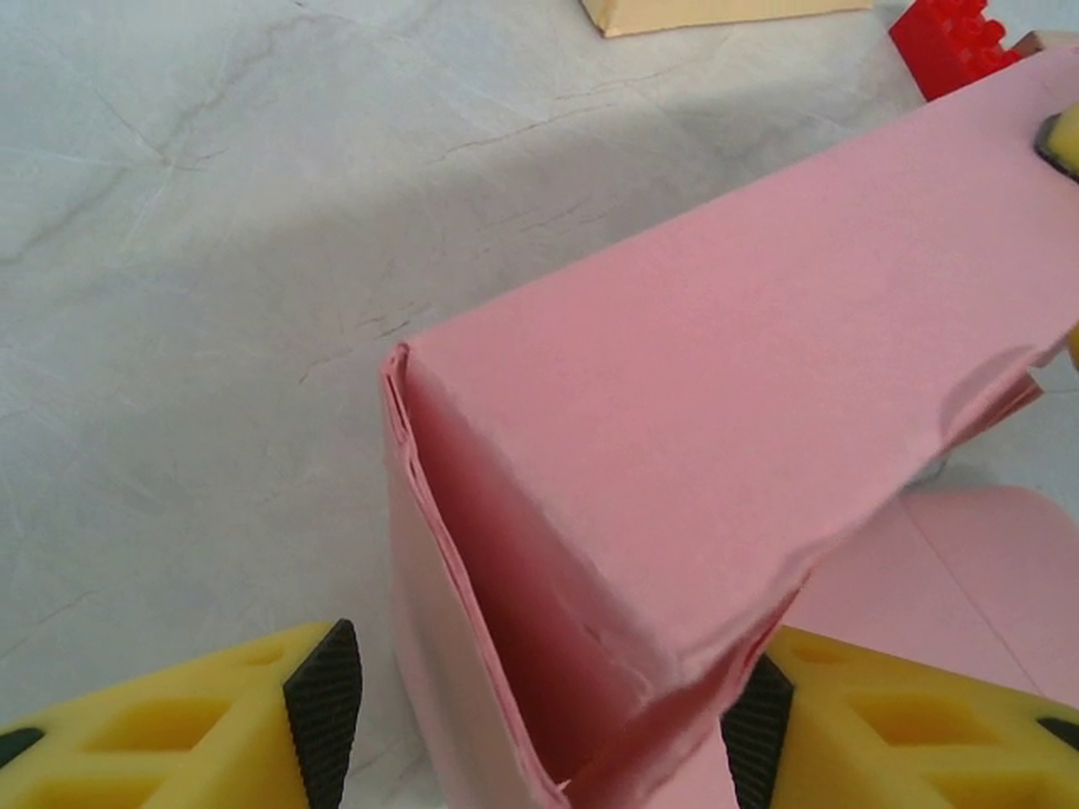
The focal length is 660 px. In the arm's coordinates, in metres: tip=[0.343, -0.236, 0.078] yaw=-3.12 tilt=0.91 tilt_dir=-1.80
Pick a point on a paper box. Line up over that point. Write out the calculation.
Paper box: pixel (638, 442)
Where the gripper would land: (535, 657)
Gap right in the picture ≈ -0.005 m, ignoring height (the point only appears right of the landing spot because of the viewpoint)
Gap up in the picture ≈ 0.015 m
Picture right, in the arm's axes = (cos(yaw), sin(yaw)) = (cos(-3.12), sin(-3.12)) = (-1.000, -0.022)
Picture up, in the arm's axes = (-sin(yaw), cos(yaw)) = (0.022, -1.000)
Move = gap right × picture right + gap up × picture up = -0.005 × (-1.000, -0.022) + 0.015 × (0.022, -1.000) = (0.005, -0.015) m
Target = tip + move = (0.343, -0.236) + (0.005, -0.015) = (0.348, -0.251) m
Distance to move = √(0.005² + (-0.015)²) = 0.016 m
Lined up already (within 0.02 m)? 0.016 < 0.02, so yes
